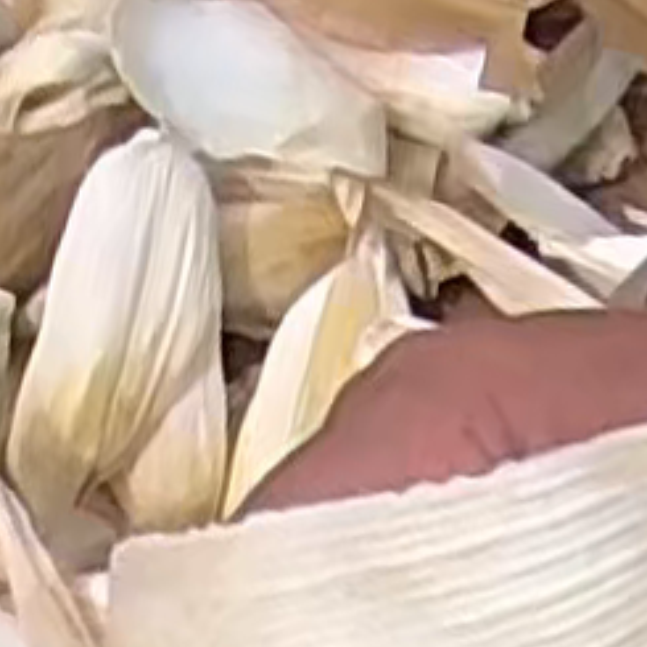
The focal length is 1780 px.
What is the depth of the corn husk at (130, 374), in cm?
92.7
